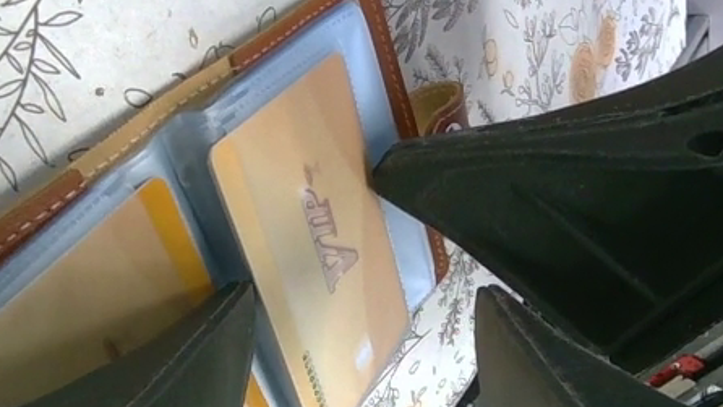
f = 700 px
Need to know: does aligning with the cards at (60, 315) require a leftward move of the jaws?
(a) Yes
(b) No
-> (a)
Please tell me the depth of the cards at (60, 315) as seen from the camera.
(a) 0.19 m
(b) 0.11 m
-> (b)
